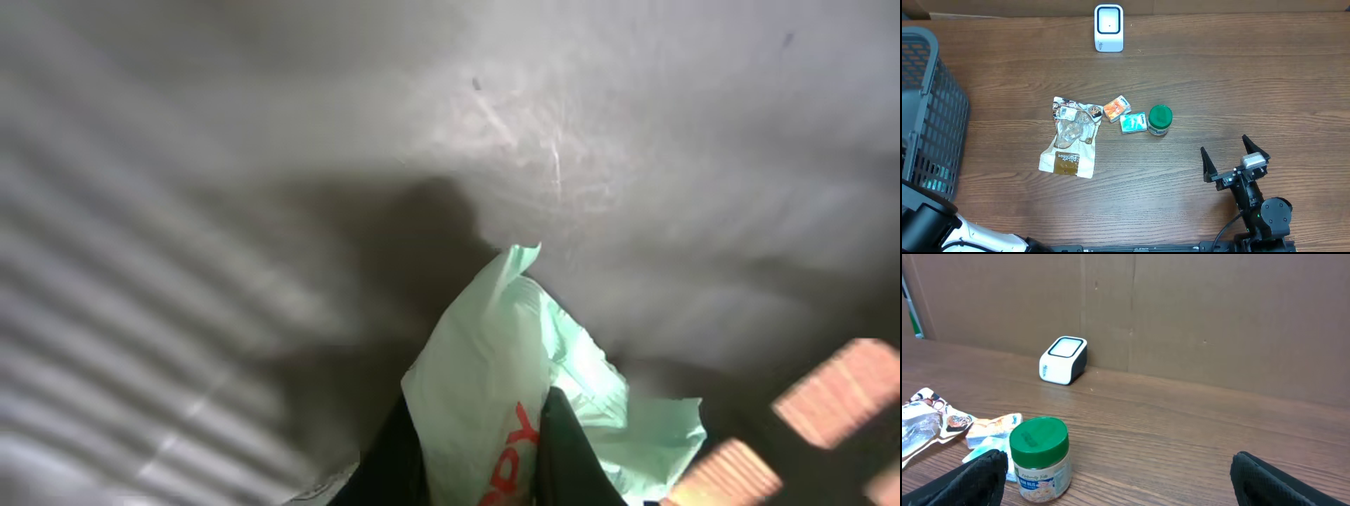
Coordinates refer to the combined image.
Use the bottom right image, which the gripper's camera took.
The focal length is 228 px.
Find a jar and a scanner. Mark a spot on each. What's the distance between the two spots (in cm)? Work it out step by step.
Jar: at (1039, 459), depth ≈ 23.9 cm
Scanner: at (1062, 360), depth ≈ 54.6 cm
Difference across the image ≈ 14.3 cm
Depth difference = 54.6 - 23.9 = 30.7 cm
Distance = sqrt(difference across the image^2 + depth difference^2) = sqrt(14.3^2 + 30.7^2) = 33.9 cm
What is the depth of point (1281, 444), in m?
0.40
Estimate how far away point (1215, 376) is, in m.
0.59
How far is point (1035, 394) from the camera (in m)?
0.51
